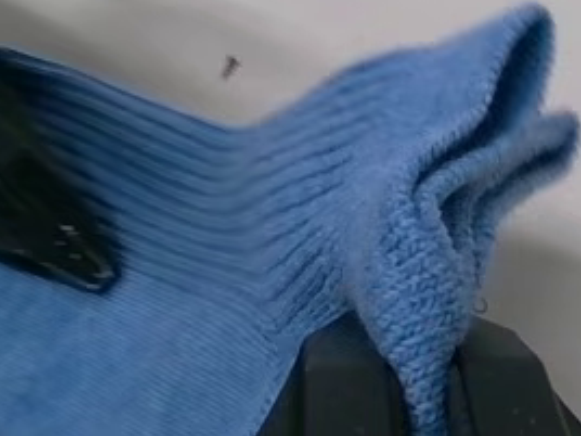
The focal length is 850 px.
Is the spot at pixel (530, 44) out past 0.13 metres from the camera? no
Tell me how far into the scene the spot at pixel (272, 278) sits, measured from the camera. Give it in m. 0.146 metres
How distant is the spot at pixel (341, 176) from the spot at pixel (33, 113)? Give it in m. 0.098 metres
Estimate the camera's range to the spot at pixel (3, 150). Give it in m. 0.174 metres
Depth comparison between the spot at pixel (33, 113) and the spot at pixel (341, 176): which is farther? the spot at pixel (33, 113)
